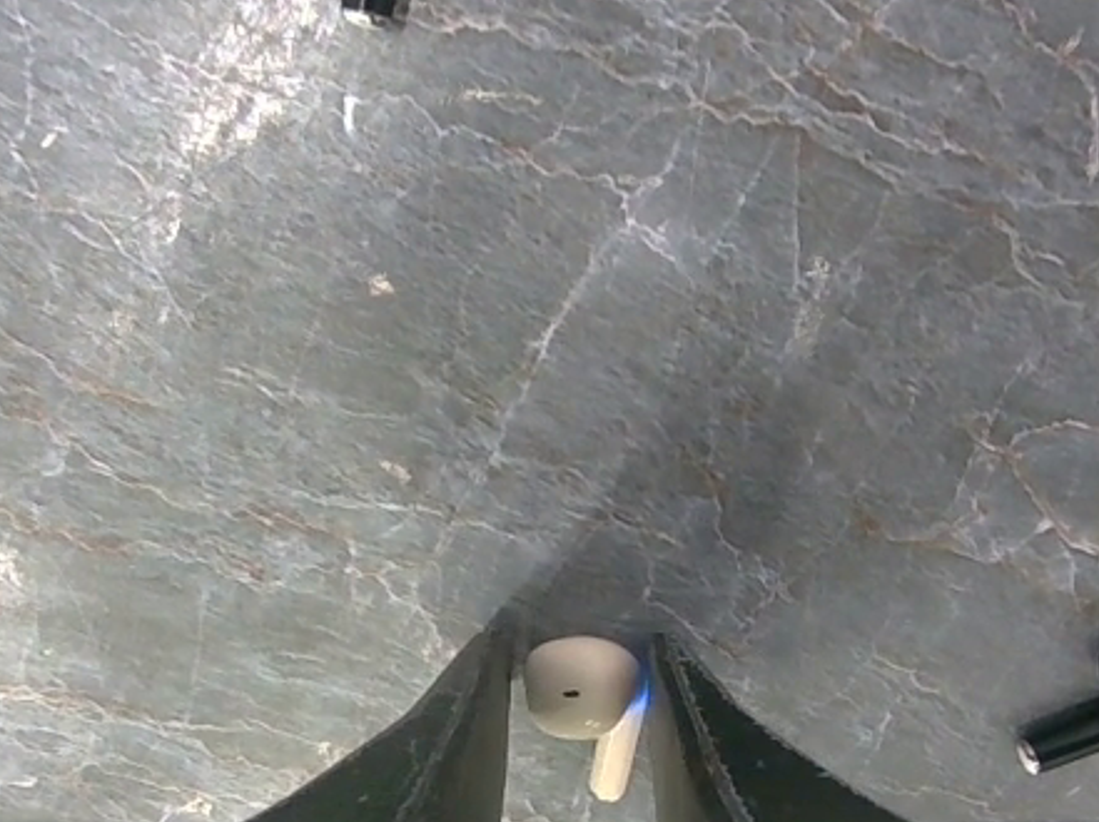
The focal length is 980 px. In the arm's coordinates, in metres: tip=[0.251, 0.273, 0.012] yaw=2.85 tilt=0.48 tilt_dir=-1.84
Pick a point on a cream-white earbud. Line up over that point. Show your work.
Cream-white earbud: pixel (581, 681)
Where the gripper would land: (578, 658)
Offset right in the picture: about 0.001 m
Offset up in the picture: about -0.002 m
Picture right, in the arm's axes = (cos(yaw), sin(yaw)) = (cos(2.85), sin(2.85)) = (-0.958, 0.287)
Picture up, in the arm's axes = (-sin(yaw), cos(yaw)) = (-0.287, -0.958)
Move = offset right * picture right + offset up * picture up = 0.001 * (-0.958, 0.287) + (-0.002) * (-0.287, -0.958) = (0.000, 0.002) m
Target = tip + move = (0.251, 0.273) + (0.000, 0.002) = (0.251, 0.275) m
Length of the move = sqrt(0.000^2 + 0.002^2) = 0.002 m
Lined up before moving (within 0.02 m)? 0.002 < 0.02, so yes
